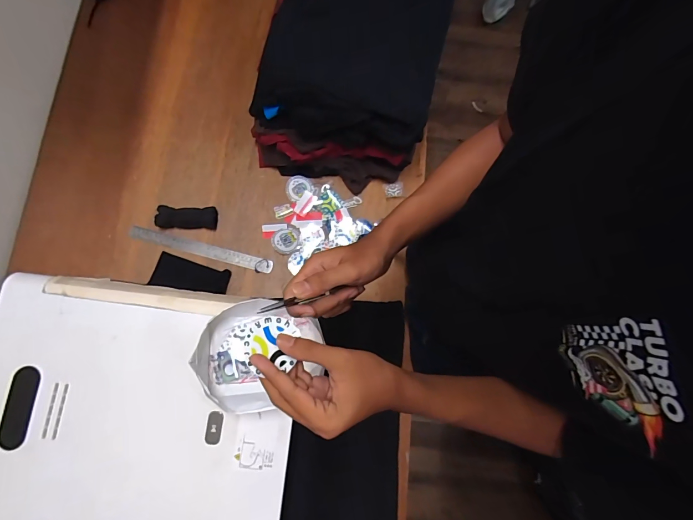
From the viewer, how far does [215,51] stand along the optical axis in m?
0.847

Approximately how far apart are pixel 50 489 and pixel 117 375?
0.597ft

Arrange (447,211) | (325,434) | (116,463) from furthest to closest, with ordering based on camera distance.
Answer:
(116,463) → (447,211) → (325,434)

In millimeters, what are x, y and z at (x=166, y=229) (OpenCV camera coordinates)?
(-401, -67, 757)

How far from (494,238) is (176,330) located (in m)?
0.583

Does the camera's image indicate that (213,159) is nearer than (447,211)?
No

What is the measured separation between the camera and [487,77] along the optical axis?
1.846 m

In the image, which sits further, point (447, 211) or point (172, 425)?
point (172, 425)

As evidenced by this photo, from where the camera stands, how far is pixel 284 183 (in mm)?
784

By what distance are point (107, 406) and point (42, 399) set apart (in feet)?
0.318

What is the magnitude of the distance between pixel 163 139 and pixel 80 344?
0.471 metres

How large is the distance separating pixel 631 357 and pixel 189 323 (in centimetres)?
56.8

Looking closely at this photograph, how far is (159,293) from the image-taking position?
57.5cm

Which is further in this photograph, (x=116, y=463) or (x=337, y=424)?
(x=116, y=463)

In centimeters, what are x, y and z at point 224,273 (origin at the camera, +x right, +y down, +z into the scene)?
(-26.7, 2.8, 74.0)

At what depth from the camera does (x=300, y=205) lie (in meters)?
0.775

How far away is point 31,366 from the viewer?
54.0cm

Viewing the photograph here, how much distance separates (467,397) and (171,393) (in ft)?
1.504

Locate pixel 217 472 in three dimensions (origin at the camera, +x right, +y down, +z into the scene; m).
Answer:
(-0.199, 0.328, 0.525)

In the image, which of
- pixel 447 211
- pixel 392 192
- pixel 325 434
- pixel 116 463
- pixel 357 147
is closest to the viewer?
pixel 325 434

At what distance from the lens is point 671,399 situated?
217 mm

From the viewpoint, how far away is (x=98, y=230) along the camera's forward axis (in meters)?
0.779

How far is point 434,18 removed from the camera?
80.3cm
